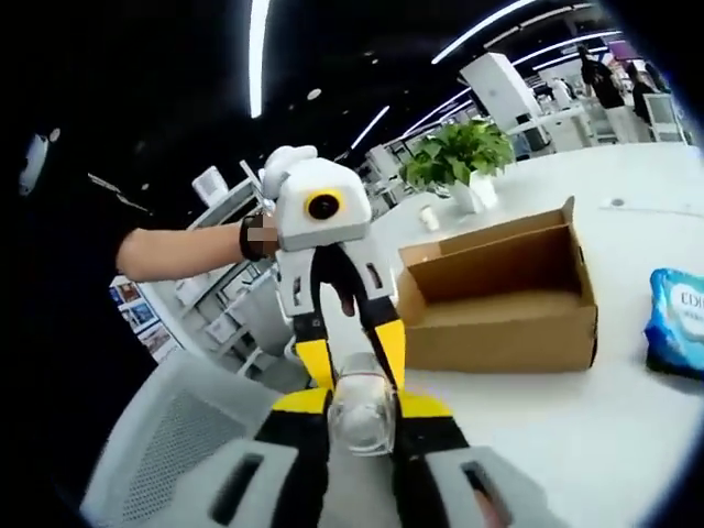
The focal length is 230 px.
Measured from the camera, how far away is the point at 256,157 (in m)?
3.315

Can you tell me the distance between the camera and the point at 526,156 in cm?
278.1

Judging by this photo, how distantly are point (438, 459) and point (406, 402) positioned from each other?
0.137 feet

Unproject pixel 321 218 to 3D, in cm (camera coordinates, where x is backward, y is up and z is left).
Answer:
(-16.6, 4.8, 3.0)

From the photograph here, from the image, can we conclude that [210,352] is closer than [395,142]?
Yes

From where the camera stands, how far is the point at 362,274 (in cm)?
18.2

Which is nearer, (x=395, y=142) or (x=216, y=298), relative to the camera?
(x=216, y=298)

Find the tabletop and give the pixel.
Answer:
(572, 429)

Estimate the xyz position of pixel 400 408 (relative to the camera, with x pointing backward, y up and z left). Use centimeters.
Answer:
(-8.7, -5.3, -1.6)

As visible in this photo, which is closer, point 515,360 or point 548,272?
point 515,360

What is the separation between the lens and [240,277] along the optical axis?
3.354 m

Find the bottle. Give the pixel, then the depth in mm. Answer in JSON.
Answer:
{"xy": [358, 409], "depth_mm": 83}

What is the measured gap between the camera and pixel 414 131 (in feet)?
15.682

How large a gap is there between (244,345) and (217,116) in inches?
104.73

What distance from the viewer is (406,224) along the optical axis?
42.52 inches

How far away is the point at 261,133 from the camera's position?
8.954 ft

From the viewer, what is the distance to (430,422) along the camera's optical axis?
0.241 ft

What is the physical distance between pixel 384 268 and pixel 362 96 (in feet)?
14.928

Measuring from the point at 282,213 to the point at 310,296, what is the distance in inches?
2.65
